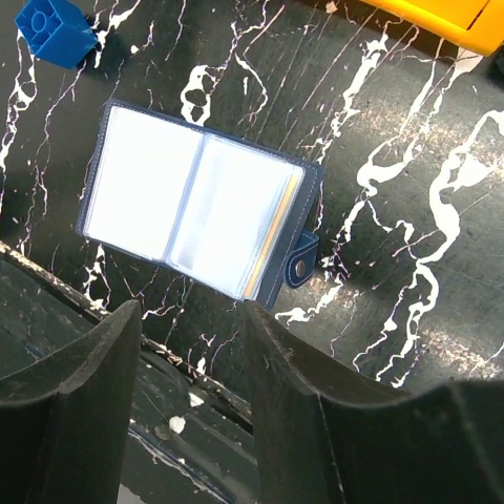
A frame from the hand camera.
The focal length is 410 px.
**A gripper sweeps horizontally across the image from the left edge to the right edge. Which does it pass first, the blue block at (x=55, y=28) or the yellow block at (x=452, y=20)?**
the blue block

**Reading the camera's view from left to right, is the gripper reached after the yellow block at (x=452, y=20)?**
no

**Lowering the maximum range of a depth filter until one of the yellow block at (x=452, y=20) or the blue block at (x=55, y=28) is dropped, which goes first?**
the blue block

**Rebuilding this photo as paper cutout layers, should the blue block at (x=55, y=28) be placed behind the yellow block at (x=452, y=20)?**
yes

